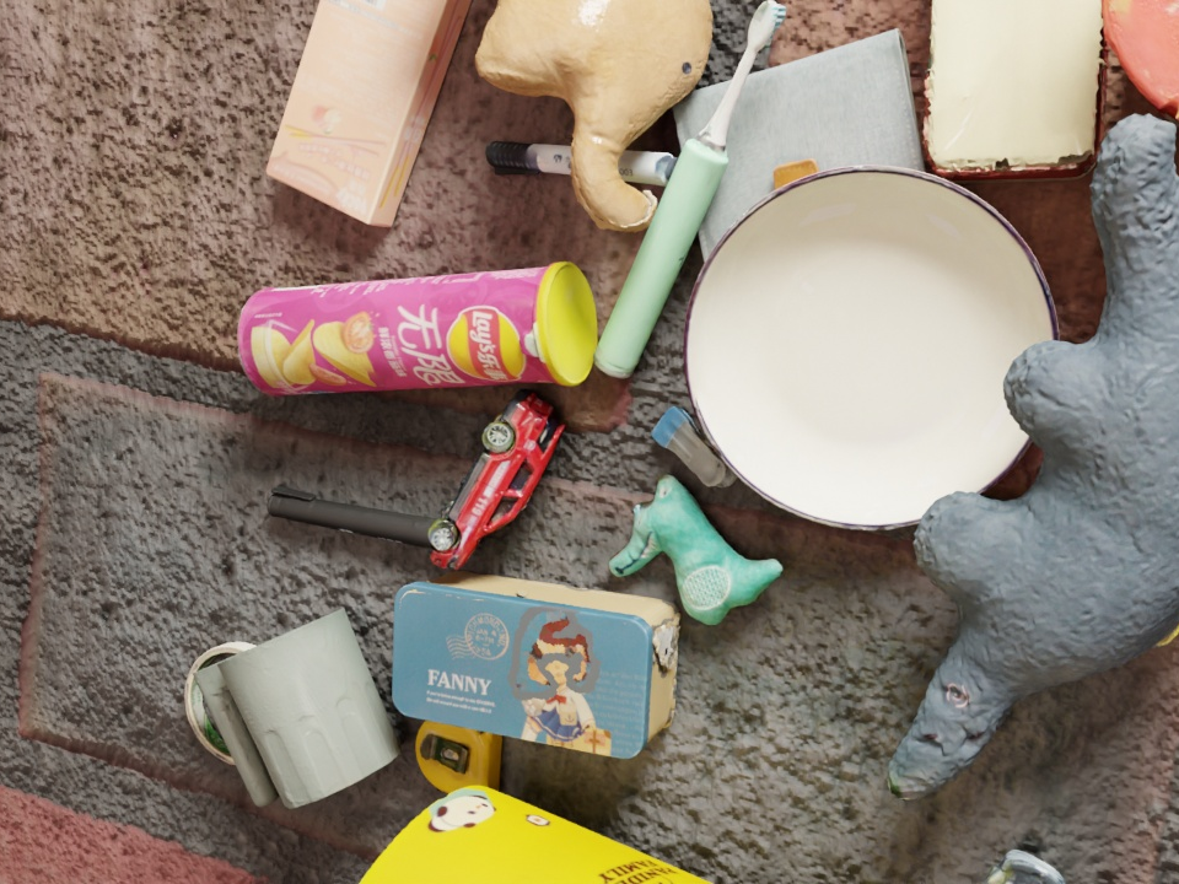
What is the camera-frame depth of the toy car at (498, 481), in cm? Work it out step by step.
Edge pixels: (539, 395), (452, 570)
Actual span parallel to the image plane: about 11.8 cm
Apparent span = sqrt((539 - 452)^2 + (570 - 395)^2) = 195 px
Focal length: about 1130 px
Distance from the camera = focal length * actual span / apparent span = 1130 * 11.8 / 195 = 68.4 cm
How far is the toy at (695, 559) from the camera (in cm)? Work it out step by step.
Edge pixels: (635, 506), (753, 602)
Actual span parallel to the image plane: about 9.0 cm
Apparent span = sqrt((753 - 635)^2 + (602 - 506)^2) = 152 px
Distance from the camera = focal length * actual span / apparent span = 1130 * 9.0 / 152 = 66.9 cm
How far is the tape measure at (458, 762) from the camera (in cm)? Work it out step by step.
Edge pixels: (415, 755), (502, 755)
Actual span parallel to the image plane: about 5.6 cm
Apparent span = 502 - 415 = 87 px
Distance from the camera = focal length * actual span / apparent span = 1130 * 5.6 / 87 = 72.7 cm
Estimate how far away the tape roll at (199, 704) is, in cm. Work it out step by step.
Edge pixels: (238, 640), (217, 758)
Actual span parallel to the image plane: about 8.4 cm
Apparent span = sqrt((238 - 217)^2 + (758 - 640)^2) = 120 px
Distance from the camera = focal length * actual span / apparent span = 1130 * 8.4 / 120 = 79.1 cm
